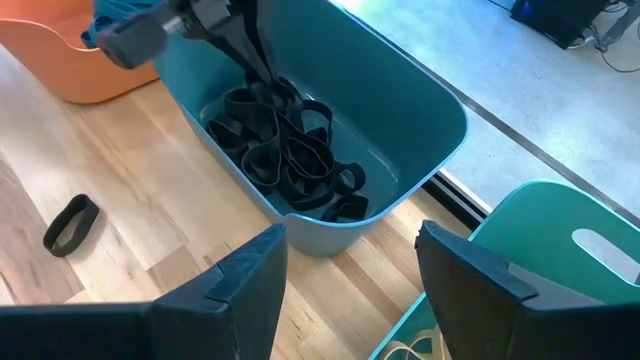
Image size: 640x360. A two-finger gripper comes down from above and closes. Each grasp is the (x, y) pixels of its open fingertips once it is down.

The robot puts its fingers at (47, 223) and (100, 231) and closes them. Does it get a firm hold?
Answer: Yes

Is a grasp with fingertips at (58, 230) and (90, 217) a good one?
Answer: No

